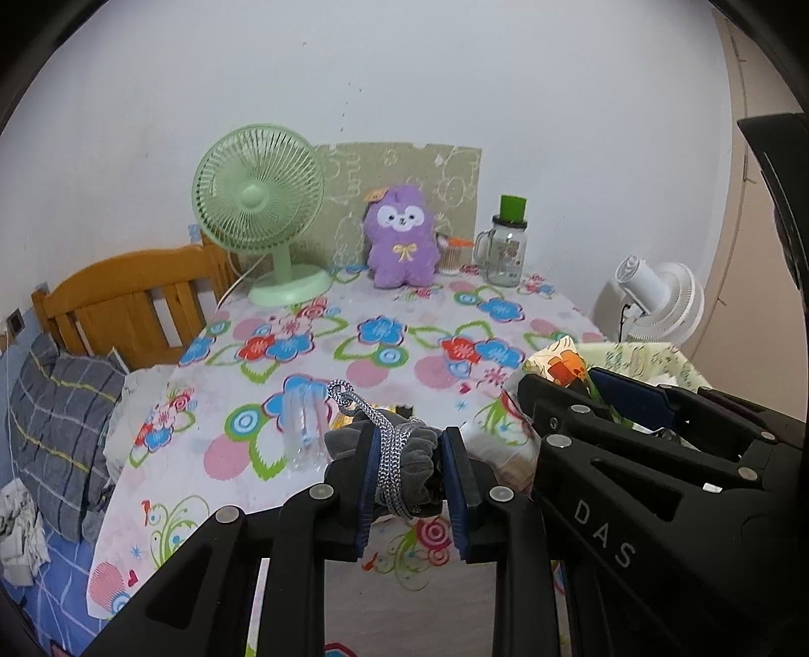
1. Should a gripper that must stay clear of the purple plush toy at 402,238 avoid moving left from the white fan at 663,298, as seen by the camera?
yes
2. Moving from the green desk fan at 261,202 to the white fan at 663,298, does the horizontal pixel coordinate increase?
yes
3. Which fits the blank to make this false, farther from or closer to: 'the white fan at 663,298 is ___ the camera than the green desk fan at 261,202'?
closer to
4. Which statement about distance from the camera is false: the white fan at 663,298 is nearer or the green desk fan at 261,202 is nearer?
the white fan is nearer
